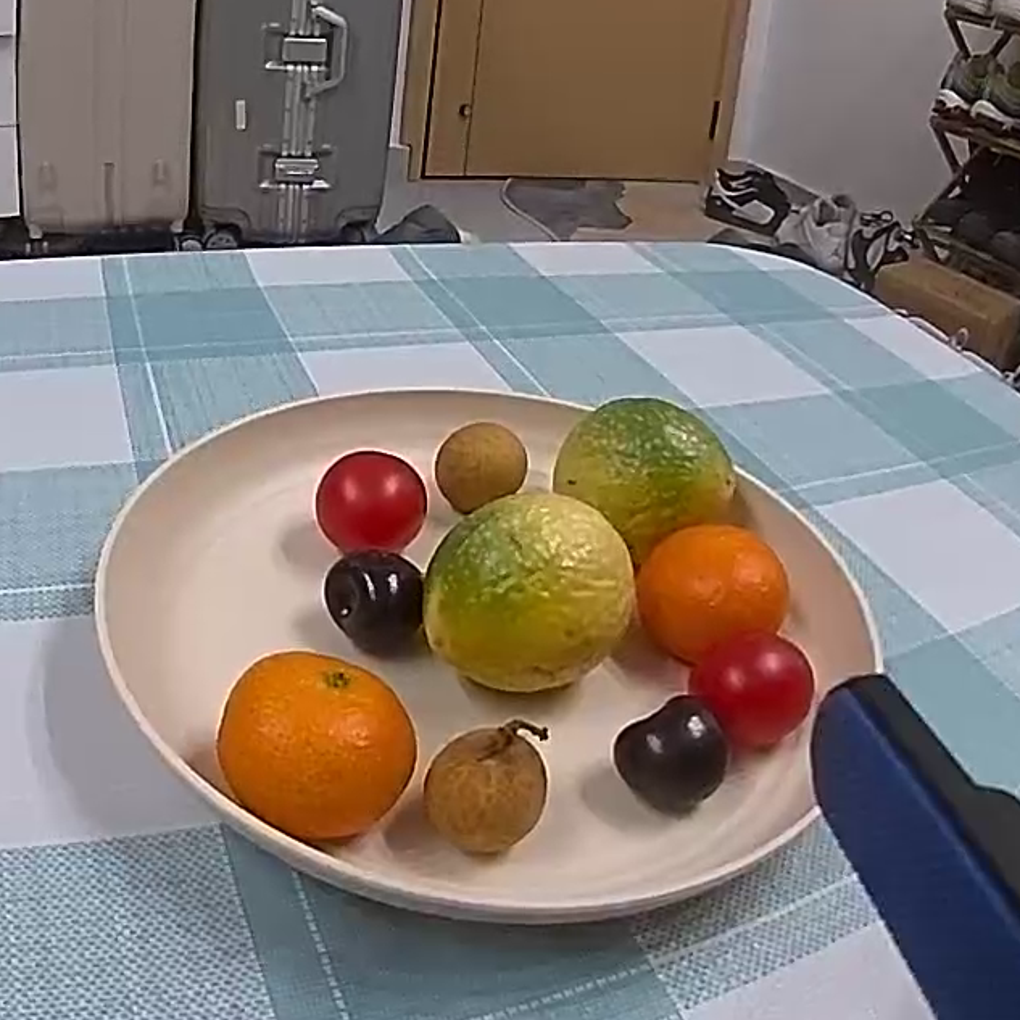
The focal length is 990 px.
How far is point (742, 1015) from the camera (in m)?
0.198
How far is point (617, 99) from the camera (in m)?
2.731
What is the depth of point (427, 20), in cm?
244.9
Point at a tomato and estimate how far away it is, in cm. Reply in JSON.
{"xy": [373, 500], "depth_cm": 33.6}
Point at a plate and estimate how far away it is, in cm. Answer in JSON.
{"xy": [211, 566], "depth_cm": 33.2}
